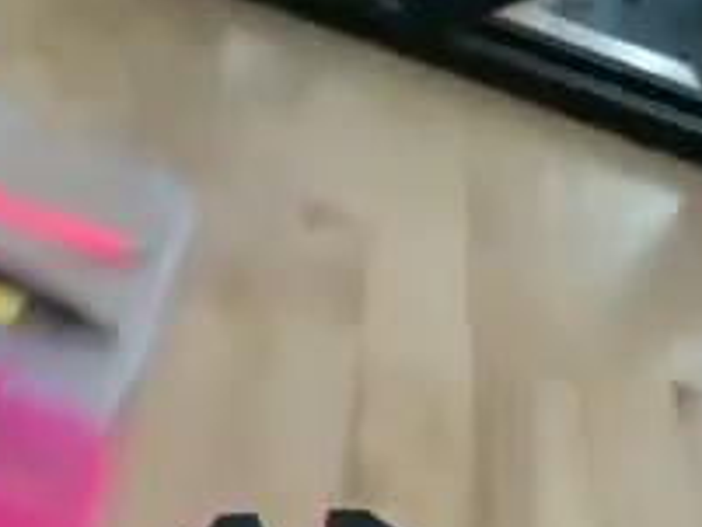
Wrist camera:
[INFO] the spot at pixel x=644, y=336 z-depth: 21.8 inches
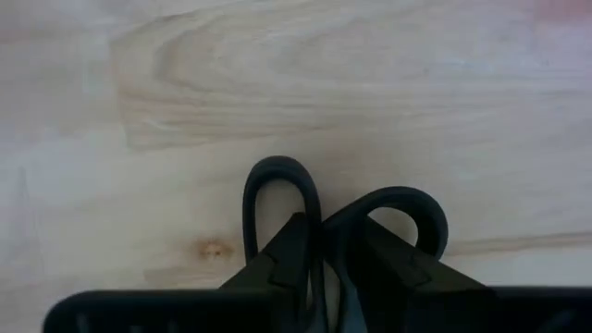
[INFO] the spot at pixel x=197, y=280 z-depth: 4.2 inches
